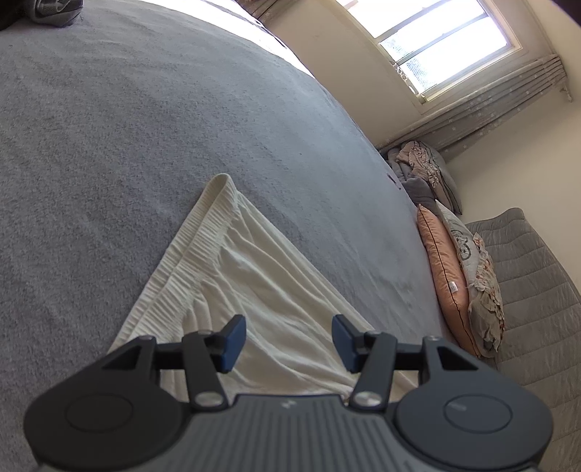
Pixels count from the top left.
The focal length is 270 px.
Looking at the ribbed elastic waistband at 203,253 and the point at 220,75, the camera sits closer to the ribbed elastic waistband at 203,253.
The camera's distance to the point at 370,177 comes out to 84.6 centimetres.
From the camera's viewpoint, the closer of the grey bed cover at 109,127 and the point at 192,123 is the grey bed cover at 109,127.
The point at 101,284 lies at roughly 14.6 centimetres from the camera.
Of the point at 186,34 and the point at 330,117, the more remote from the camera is the point at 330,117.
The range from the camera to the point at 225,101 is 37.1 centimetres.
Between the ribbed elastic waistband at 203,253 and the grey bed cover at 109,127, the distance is 15.5 centimetres.
